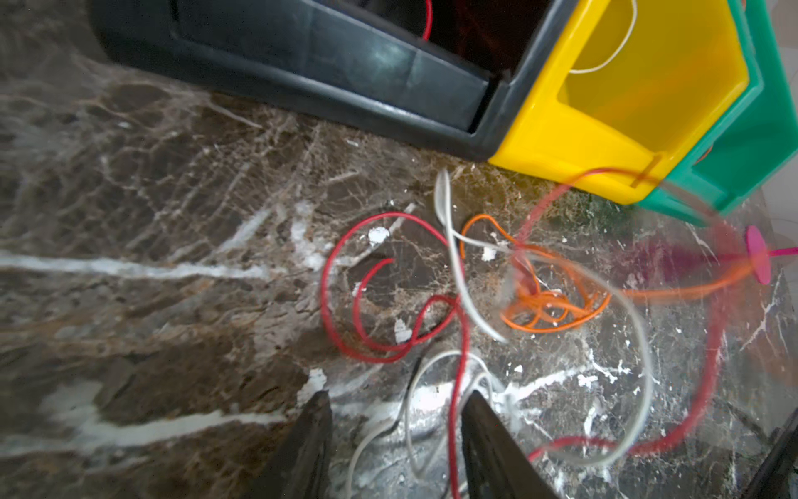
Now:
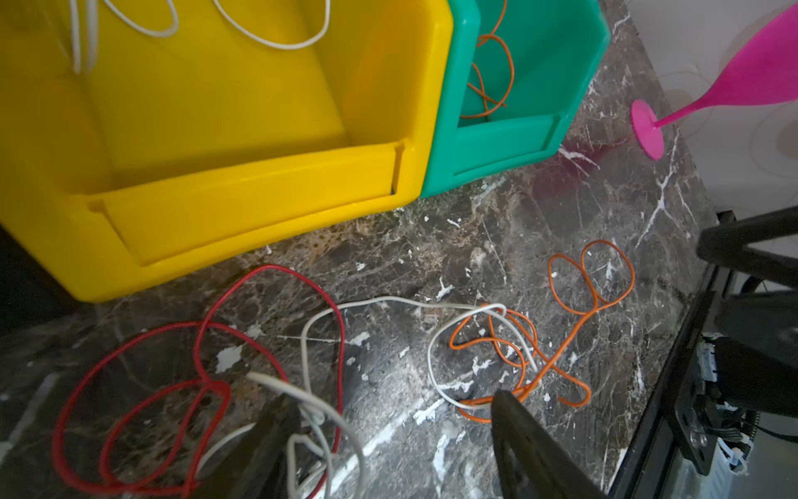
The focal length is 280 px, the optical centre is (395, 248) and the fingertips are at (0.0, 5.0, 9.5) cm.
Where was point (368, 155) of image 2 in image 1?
[637, 149]
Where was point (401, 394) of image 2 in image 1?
[573, 353]
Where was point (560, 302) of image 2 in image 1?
[681, 357]
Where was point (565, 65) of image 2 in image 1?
[756, 157]
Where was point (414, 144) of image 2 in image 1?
[671, 159]
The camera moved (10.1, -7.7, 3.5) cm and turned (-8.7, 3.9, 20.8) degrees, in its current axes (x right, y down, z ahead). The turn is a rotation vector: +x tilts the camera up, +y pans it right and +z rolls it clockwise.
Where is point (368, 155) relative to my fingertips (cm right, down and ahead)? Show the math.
Match in image 1: (637, 149)
Lens distortion: small
Corrected for the turn = (637, 149) rotated by (8.7, -3.9, -20.8) degrees = (566, 24)
Parallax in x = 566 − 368 = 198 px
Pixels from centre = 566 − 395 = 171 px
Depth = (focal length × move right − pixels from centre × move ahead) ÷ parallax = (280 × 10.1 − 171 × 3.5) ÷ 198 = (2828 − 598.5) ÷ 198 = 2229.5 ÷ 198 = 11.3 cm
Right of the camera ≈ -1.1 cm
Down from the camera ≈ -3.5 cm
From the fingertips = (right, down, depth) − fingertips = (-1.1, -3.5, 11.3) − (0.0, 5.0, 9.5) = (-1.1, -8.5, 1.8) cm
Would closing now pinch that exact spot? no
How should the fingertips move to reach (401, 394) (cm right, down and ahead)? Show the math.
Match in image 1: (573, 353)
Lens distortion: small
Corrected for the turn = (573, 353) rotated by (8.7, -3.9, -20.8) degrees = (560, 243)
Parallax in x = 560 − 401 = 159 px
Pixels from centre = 560 − 395 = 165 px
Depth = (focal length × move right − pixels from centre × move ahead) ÷ parallax = (280 × 10.1 − 165 × 3.5) ÷ 159 = (2828 − 577.5) ÷ 159 = 2250.5 ÷ 159 = 14.2 cm
Right of the camera ≈ 0.3 cm
Down from the camera ≈ 6.9 cm
From the fingertips = (right, down, depth) − fingertips = (0.3, 6.9, 14.2) − (0.0, 5.0, 9.5) = (0.3, 1.9, 4.7) cm
Would closing now pinch that exact spot? no
